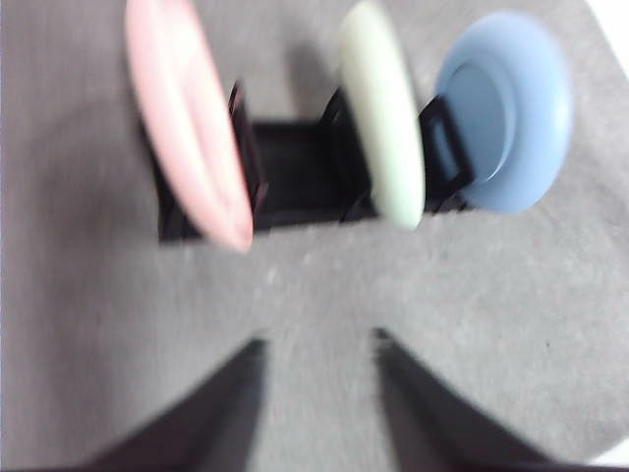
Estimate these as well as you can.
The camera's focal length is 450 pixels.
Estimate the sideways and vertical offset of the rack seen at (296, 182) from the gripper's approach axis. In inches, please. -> 1.1in left; 1.5in down
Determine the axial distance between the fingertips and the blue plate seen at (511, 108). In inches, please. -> 12.1in
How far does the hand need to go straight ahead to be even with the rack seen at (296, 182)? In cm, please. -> 34.8cm
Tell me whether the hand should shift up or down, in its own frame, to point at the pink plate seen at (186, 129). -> up
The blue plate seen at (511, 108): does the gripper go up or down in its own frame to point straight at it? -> up
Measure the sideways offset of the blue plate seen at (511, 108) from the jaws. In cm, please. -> 16.7cm right
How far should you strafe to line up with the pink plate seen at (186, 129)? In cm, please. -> 7.5cm left
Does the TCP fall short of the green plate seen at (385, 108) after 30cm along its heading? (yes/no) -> no
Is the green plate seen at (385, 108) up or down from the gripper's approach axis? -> up
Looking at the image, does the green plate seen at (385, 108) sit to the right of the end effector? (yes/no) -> yes
